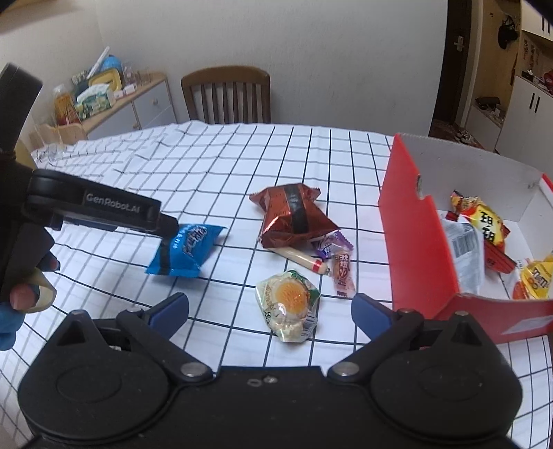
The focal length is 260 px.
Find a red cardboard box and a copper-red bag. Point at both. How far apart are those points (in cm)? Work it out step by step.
Red cardboard box: at (425, 169), depth ≈ 27.2 cm
Copper-red bag: at (292, 219), depth ≈ 25.1 cm
Gap across the image ≈ 18.3 cm
Depth gap = 27.2 - 25.1 = 2.1 cm
Straight-line distance = √(gap across the image² + depth gap²) = √(18.3² + 2.1²) = 18.4 cm
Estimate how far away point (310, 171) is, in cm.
38.3
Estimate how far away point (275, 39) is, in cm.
84.4
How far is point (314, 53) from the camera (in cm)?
86.8
